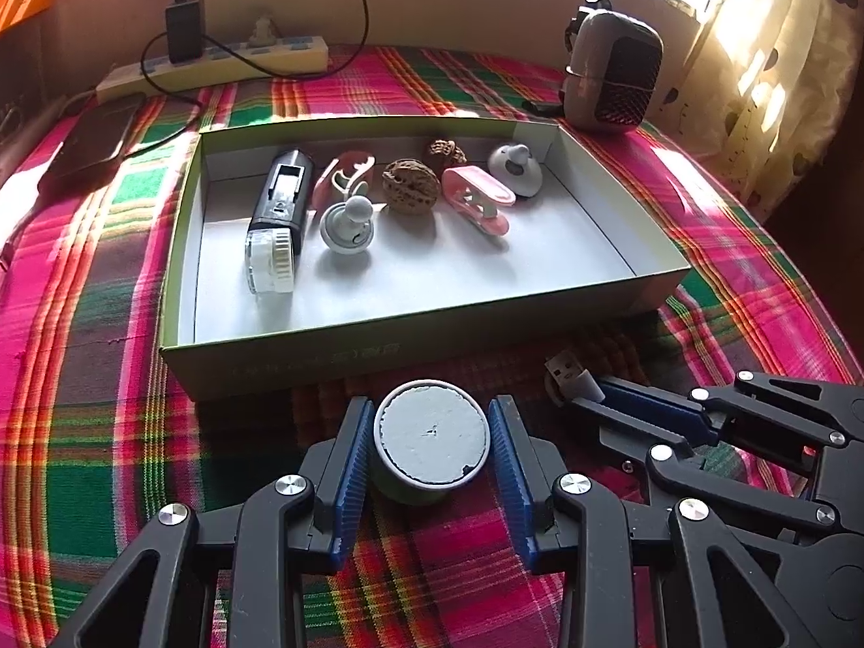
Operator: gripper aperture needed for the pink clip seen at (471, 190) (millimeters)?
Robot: 27
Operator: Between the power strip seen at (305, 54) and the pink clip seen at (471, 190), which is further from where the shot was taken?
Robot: power strip
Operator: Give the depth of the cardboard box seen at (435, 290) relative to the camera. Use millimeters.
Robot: 187
